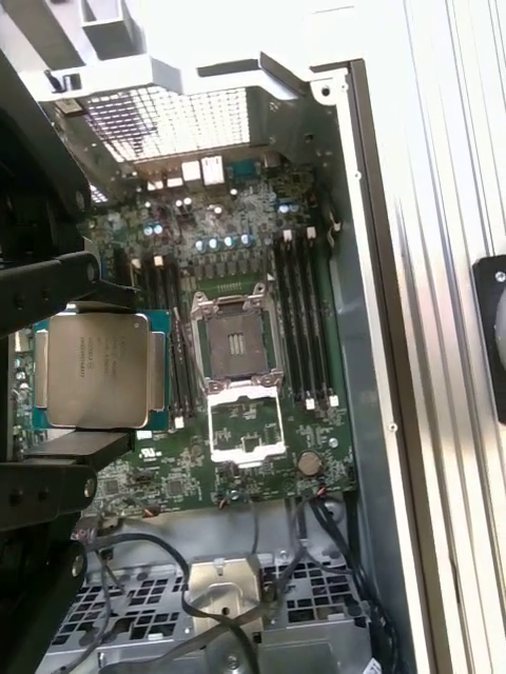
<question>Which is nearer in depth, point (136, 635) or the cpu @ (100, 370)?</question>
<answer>The cpu @ (100, 370).</answer>
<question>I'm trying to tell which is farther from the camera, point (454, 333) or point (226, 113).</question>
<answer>Point (454, 333).</answer>
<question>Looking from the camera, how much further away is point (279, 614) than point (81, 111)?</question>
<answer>5.6 centimetres.</answer>
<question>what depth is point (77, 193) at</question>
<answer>10.1 centimetres.</answer>
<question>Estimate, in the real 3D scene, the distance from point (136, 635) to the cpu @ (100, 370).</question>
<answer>25.9 centimetres.</answer>
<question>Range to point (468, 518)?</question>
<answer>38.1 centimetres.</answer>
